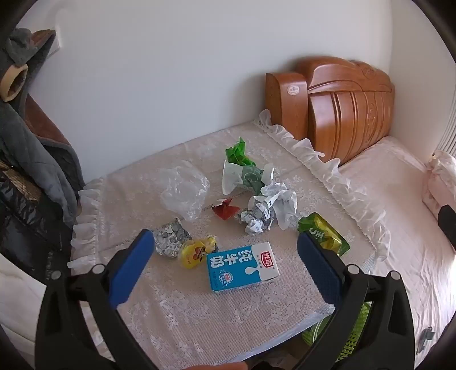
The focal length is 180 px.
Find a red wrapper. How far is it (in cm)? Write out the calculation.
Pixel: (225, 211)
Endpoints: (221, 201), (230, 217)
Size in the image = sqrt((230 - 221)^2 + (217 - 201)^2) = 18 px
True size: about 3.7 cm
Distance from the camera = focal length * true size / size in the image = 180 * 3.7 / 18 = 37.0 cm
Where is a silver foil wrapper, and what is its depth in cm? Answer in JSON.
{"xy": [169, 239], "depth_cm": 33.5}
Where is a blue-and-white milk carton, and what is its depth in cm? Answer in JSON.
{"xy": [242, 267], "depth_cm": 24.6}
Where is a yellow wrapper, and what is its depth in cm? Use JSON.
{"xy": [195, 252], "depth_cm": 28.5}
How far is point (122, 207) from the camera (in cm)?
40.2
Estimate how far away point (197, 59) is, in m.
0.411
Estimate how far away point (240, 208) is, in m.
0.342
